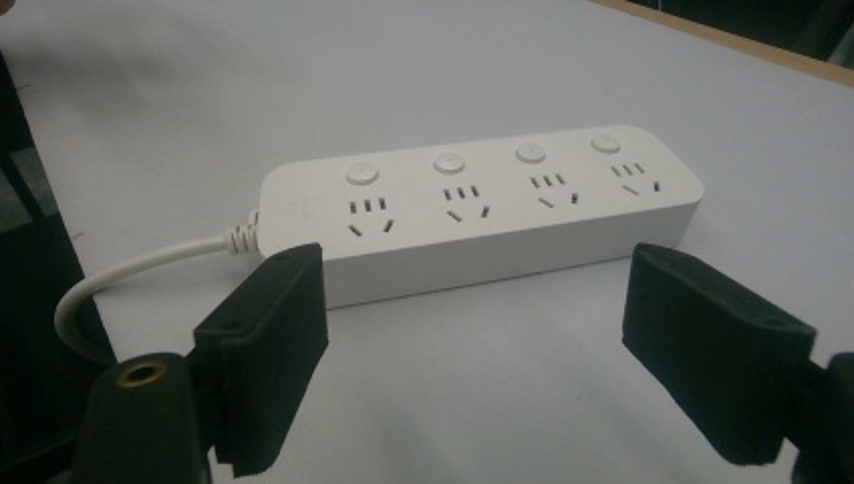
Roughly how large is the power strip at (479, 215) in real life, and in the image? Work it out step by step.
Real size ≈ 20.0 cm
Endpoints: (258, 241), (702, 189)
Apparent size = √((702 − 258)² + (241 − 189)²) = 447 px
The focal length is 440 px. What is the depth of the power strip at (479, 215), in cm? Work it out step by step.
Distance = focal length × real size ÷ apparent size = 440 × 20.0 ÷ 447 = 19.7 cm
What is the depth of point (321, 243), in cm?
17.6
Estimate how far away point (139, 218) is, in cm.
22.7
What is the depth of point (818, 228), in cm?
23.8
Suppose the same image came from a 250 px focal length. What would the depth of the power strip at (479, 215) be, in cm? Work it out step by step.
Distance = focal length × real size ÷ apparent size = 250 × 20.0 ÷ 447 = 11.2 cm
